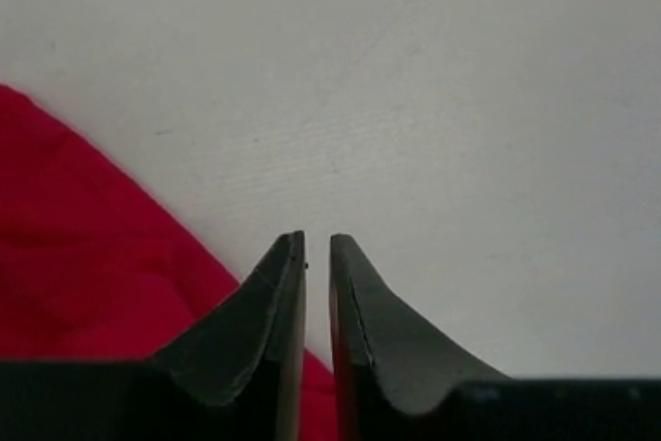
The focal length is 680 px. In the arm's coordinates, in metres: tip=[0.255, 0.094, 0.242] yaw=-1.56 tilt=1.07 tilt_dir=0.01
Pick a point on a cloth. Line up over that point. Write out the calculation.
Cloth: at (38, 254)
Spot straight below the gripper: (316, 281)
Gap right in the picture ~ -0.141 m
Gap up in the picture ~ 0.012 m
Picture right, in the arm's axes = (cos(yaw), sin(yaw)) = (cos(-1.56), sin(-1.56)) = (0.011, -1.000)
Picture up, in the arm's axes = (-sin(yaw), cos(yaw)) = (1.000, 0.011)
Move = gap right * picture right + gap up * picture up = -0.141 * (0.011, -1.000) + 0.012 * (1.000, 0.011) = (0.010, 0.141) m
New position = tip + move = (0.255, 0.094) + (0.010, 0.141) = (0.265, 0.235) m
Distance to move = sqrt(0.010**2 + 0.141**2) = 0.141 m
Lined up already (within 0.02 m)? 0.141 >= 0.02, so no
